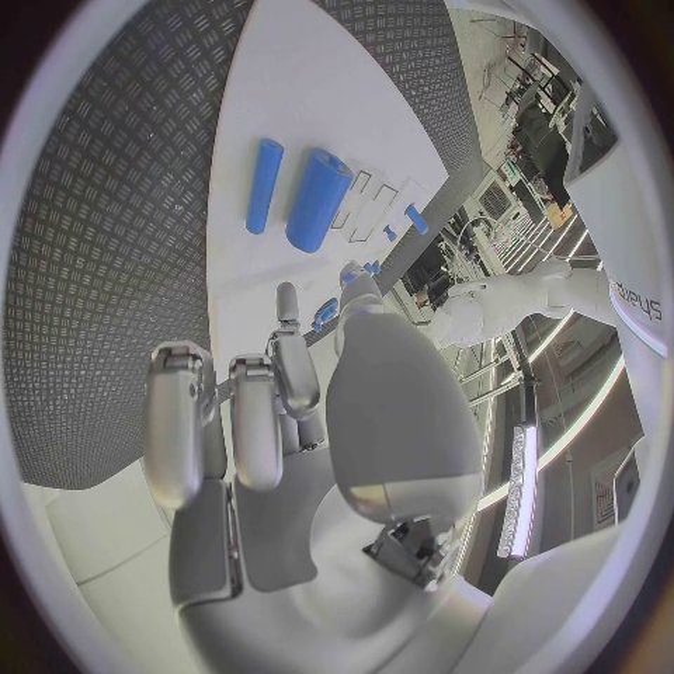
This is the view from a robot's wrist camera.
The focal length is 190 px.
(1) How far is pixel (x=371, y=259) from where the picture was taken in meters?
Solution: approximately 0.346 m
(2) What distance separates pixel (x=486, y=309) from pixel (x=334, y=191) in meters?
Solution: approximately 0.400 m
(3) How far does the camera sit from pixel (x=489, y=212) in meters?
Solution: approximately 1.706 m
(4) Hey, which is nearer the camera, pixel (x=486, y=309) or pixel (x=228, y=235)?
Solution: pixel (x=228, y=235)
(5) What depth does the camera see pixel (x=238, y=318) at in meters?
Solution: approximately 0.210 m
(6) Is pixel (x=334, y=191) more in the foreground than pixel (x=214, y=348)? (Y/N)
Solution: Y
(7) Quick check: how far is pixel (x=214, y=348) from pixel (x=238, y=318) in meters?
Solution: approximately 0.050 m
